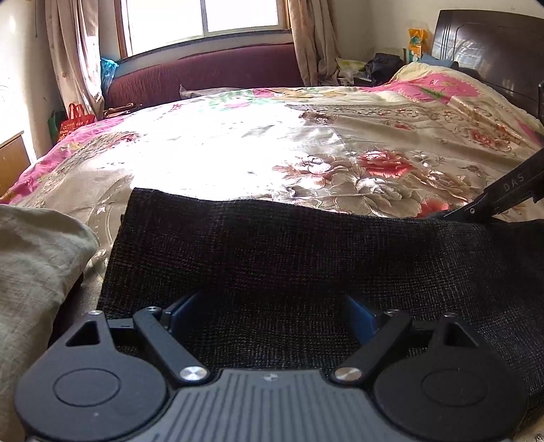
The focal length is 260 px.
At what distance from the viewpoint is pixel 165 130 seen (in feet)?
1.905

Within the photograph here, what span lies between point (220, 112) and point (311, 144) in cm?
42.6

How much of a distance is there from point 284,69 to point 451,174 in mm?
1924

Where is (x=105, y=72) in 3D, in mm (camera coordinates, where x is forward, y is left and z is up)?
(1633, 1388, 1277)

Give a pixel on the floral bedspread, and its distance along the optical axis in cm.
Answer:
[254, 155], 41.7 cm

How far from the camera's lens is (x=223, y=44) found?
183.4 cm

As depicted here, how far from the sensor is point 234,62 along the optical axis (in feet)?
5.921

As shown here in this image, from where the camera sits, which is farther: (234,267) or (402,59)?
(402,59)

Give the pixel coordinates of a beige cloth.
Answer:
(24, 272)

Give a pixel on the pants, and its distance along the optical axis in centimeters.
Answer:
[303,257], 15.9 centimeters

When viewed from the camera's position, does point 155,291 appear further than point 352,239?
No

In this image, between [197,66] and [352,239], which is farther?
[197,66]

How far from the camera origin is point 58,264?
0.525 ft

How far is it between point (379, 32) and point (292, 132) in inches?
85.62

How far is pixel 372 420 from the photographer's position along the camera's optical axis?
0.135 ft

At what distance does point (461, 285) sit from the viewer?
14.5 centimetres

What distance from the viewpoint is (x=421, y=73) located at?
3.368 feet

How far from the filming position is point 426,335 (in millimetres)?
78

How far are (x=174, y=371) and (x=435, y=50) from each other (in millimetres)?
1823

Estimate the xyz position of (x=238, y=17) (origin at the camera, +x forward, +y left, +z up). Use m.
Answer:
(1.809, 0.286, 1.812)
